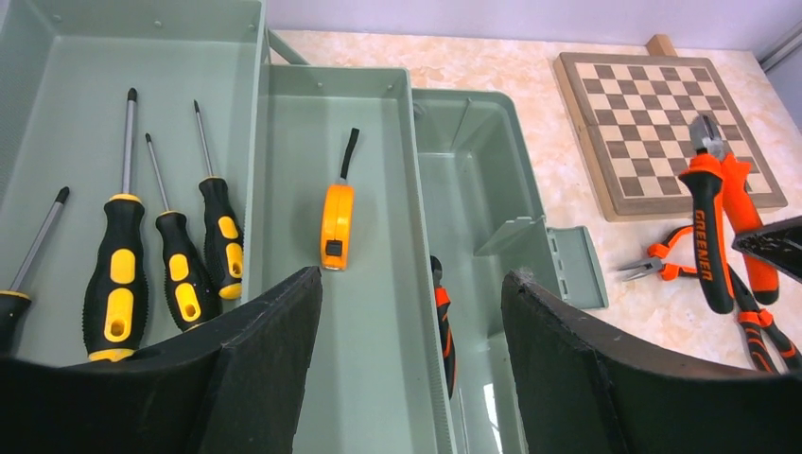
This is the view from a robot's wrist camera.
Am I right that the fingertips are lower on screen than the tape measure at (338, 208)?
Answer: Yes.
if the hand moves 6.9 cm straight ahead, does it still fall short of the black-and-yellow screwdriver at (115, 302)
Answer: No.
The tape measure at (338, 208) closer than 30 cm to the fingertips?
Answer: Yes.
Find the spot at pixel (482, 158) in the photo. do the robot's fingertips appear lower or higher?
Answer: In the photo, the robot's fingertips appear lower than the spot at pixel (482, 158).
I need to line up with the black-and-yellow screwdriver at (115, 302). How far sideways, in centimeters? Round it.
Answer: Best guess: 16 cm left.
